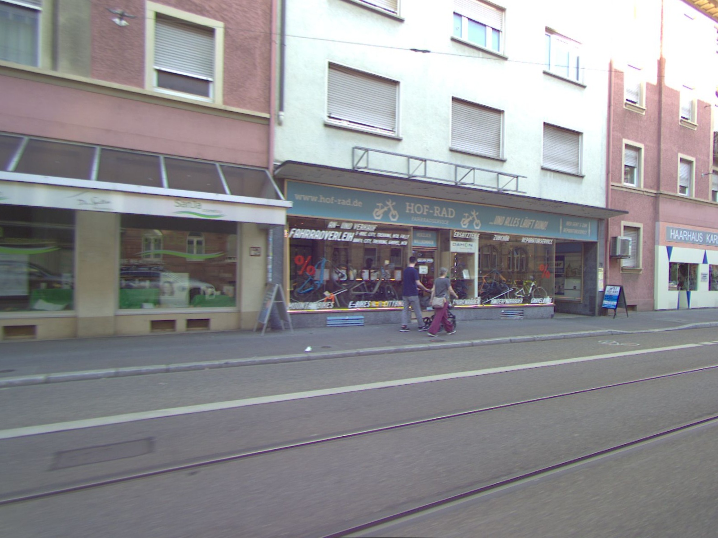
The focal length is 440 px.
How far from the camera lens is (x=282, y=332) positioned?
971 cm

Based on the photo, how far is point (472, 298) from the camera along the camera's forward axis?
44.9ft

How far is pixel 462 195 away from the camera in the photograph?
13.1m

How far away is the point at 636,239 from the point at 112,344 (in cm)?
1891

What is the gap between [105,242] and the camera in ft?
30.2

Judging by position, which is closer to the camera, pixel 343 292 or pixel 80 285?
pixel 80 285

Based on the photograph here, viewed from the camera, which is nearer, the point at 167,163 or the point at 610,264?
the point at 167,163

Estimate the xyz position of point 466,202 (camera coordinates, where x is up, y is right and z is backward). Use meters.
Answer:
(1.96, 3.33, -13.41)

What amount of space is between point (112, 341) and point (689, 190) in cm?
2322

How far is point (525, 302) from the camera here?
577 inches

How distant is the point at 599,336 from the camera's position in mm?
10477

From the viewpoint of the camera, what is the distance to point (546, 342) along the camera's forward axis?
31.3 ft

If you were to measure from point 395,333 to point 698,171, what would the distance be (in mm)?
18901

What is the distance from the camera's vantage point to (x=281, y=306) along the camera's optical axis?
10220mm

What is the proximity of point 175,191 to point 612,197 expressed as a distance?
52.8ft

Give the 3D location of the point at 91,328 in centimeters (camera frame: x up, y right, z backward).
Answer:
(-114, -526, -911)

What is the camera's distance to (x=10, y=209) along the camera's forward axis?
47.6 ft

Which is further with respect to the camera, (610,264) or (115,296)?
(610,264)

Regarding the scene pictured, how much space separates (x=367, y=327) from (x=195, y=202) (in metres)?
4.66

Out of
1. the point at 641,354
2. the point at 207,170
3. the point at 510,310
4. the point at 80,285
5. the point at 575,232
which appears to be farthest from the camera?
the point at 575,232

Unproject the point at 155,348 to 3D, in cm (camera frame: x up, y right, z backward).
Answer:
(-132, -350, -790)

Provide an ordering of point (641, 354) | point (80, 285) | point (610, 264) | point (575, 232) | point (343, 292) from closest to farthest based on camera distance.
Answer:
point (641, 354), point (80, 285), point (343, 292), point (575, 232), point (610, 264)

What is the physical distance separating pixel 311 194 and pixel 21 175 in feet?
18.4
